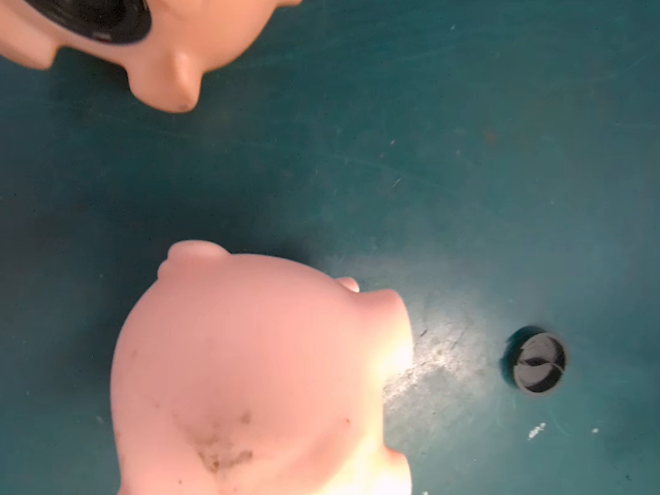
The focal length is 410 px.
Input: From this vantage point, how far off is the spot at (189, 279)? Answer in m. Reply in plain English.
Output: The spot at (189, 279) appears at a camera distance of 0.127 m.
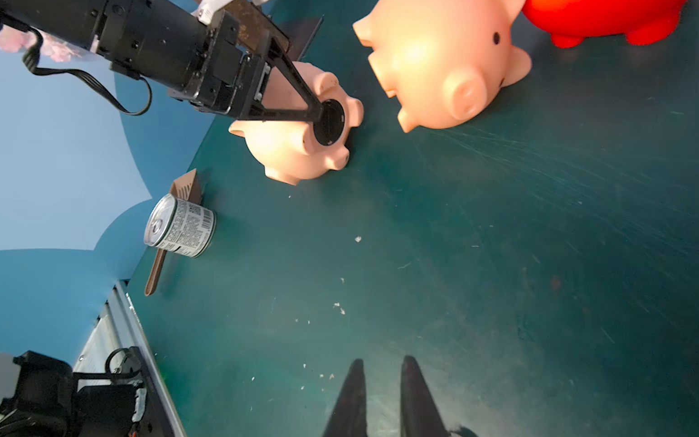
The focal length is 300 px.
Input: From this vantage point, how far off is the spot at (85, 341)? Answer in m. Reply in plain English.
Output: The spot at (85, 341) appears at a camera distance of 0.674 m.
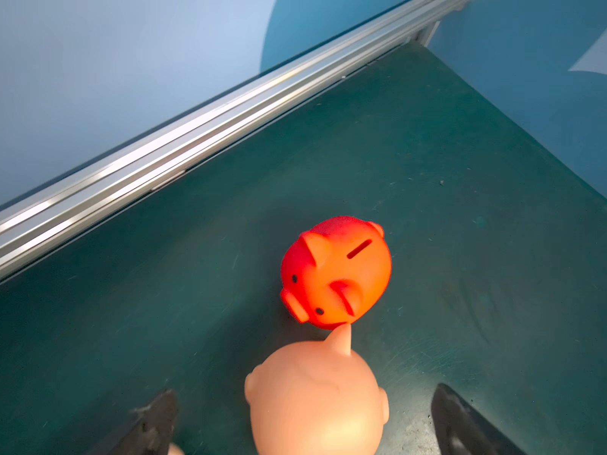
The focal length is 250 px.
Input: From this vantage point, how far off is the spot at (596, 76)? Answer in m. Reply in plain English.
Output: The spot at (596, 76) appears at a camera distance of 0.387 m.
